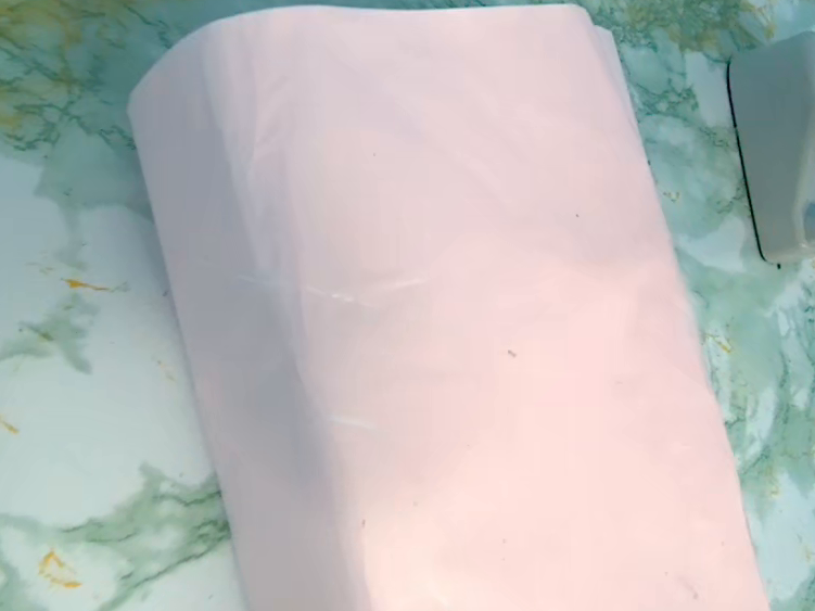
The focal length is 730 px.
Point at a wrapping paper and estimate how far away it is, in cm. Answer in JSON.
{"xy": [463, 412], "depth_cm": 19.0}
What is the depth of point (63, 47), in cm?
21.7
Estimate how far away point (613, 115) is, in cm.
24.2
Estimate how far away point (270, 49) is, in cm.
17.7
